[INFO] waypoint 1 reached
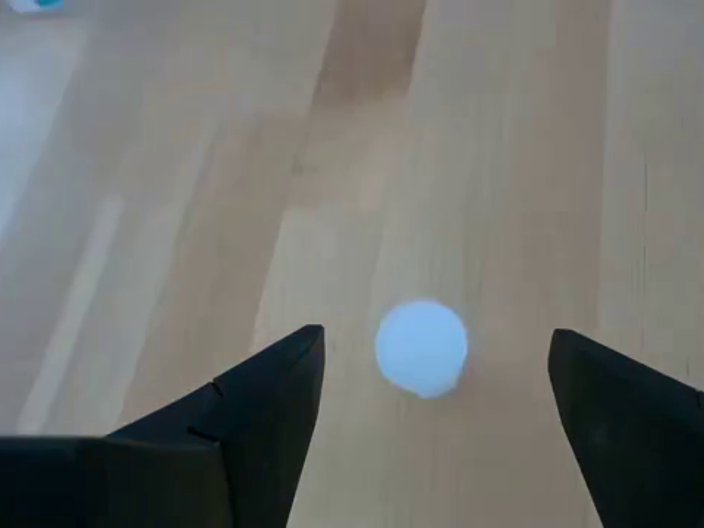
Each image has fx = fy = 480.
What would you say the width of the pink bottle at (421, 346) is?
0.027 meters
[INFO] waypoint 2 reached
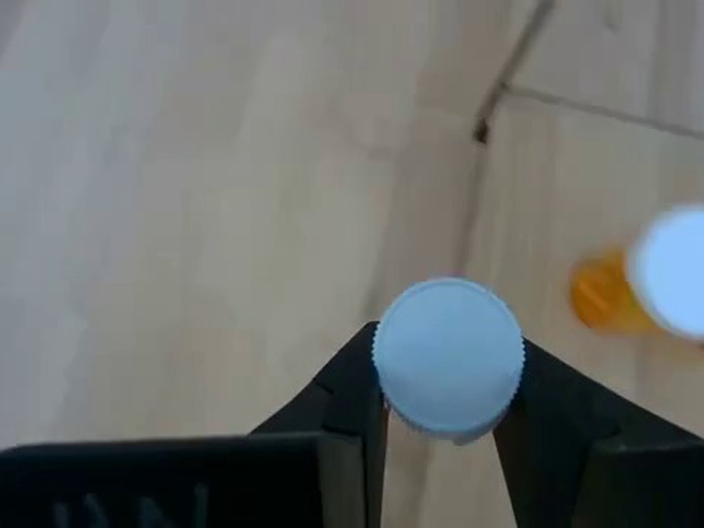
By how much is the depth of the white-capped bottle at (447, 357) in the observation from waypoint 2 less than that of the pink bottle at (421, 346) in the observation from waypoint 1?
0.051 meters
